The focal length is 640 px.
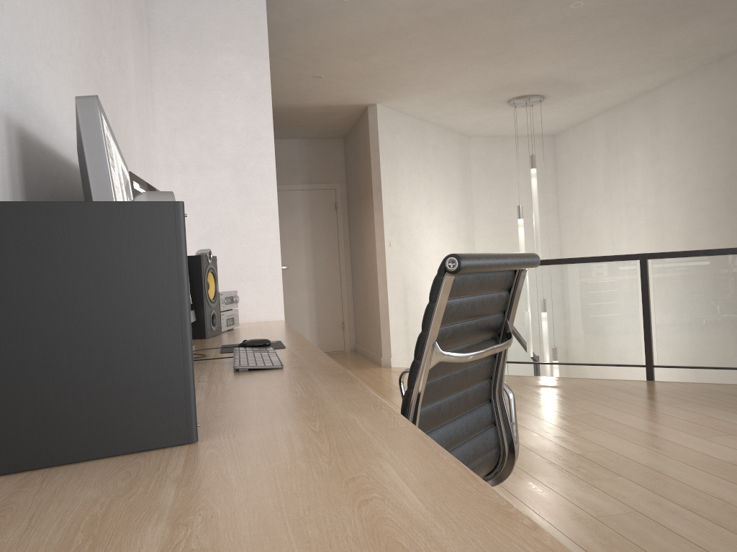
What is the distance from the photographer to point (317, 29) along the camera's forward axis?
448cm

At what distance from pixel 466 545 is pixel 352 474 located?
8.3 inches

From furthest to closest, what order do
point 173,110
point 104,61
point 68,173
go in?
point 173,110
point 104,61
point 68,173

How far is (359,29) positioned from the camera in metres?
4.51

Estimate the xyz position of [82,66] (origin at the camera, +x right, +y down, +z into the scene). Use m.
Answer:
(-0.75, -0.55, 1.68)

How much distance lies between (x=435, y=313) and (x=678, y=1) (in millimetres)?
4200

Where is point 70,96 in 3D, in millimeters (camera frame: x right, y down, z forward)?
(-713, -429, 1526)

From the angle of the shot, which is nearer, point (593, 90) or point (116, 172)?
point (116, 172)

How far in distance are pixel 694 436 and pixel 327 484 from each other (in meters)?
3.32

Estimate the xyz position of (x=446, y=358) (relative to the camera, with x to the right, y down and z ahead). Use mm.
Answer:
(153, 162, 1253)

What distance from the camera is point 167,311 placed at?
0.84 meters

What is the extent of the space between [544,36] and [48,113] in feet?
14.2

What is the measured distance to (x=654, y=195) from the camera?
21.9 ft

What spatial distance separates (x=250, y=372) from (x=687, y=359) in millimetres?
4352

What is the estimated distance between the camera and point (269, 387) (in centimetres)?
127

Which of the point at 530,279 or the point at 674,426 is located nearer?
the point at 674,426

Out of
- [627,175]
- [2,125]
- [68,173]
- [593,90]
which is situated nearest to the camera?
[2,125]

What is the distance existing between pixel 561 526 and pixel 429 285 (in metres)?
5.02

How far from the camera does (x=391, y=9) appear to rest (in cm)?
421

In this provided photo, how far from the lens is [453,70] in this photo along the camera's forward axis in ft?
18.2

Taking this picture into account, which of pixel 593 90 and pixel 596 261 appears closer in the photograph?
pixel 596 261

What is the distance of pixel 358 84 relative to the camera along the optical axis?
582 centimetres

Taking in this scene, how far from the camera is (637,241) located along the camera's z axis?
23.0 ft
